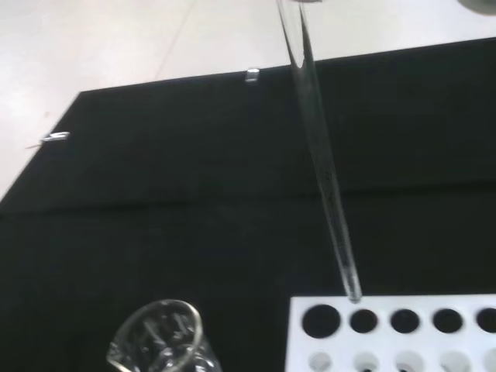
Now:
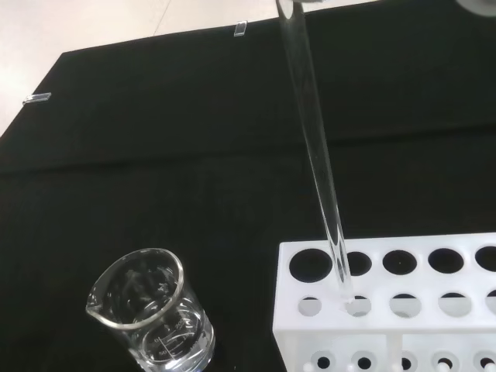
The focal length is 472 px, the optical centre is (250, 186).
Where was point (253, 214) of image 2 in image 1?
[264, 261]
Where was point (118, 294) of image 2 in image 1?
[135, 342]
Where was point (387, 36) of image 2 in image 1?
[392, 88]
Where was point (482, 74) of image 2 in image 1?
[482, 130]
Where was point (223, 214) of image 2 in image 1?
[235, 260]
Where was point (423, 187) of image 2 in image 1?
[426, 240]
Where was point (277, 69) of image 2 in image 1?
[286, 117]
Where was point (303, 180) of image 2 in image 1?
[311, 229]
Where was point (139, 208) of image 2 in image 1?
[154, 251]
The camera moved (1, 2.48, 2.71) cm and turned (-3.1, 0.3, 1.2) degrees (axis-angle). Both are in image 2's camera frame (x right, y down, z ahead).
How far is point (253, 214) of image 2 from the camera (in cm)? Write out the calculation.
In image 1: (264, 261)
Lens distortion: small
With the camera's turn undone = (264, 261) rotated by (3.1, -0.3, -1.2) degrees = (263, 235)
Parallax in y = 235 − 214 = 21 px
Pixels from centre = 235 − 186 = 49 px
Depth = (focal length × move down − pixels from centre × move ahead) ÷ parallax = (472 × 2.48 − 49 × 2.71) ÷ 21 = (1170.56 − 132.79) ÷ 21 = 1037.77 ÷ 21 = 49.4 cm
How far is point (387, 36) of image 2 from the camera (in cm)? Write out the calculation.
In image 1: (392, 88)
Lens distortion: small
With the camera's turn undone = (392, 88) rotated by (3.1, -0.3, -1.2) degrees = (389, 58)
Parallax in y = 58 − 36 = 22 px
Pixels from centre = 58 − 186 = -128 px
Depth = (focal length × move down − pixels from centre × move ahead) ÷ parallax = (472 × 2.48 − (-128) × 2.71) ÷ 22 = (1170.56 − (-346.88)) ÷ 22 = 1517.44 ÷ 22 = 69.0 cm
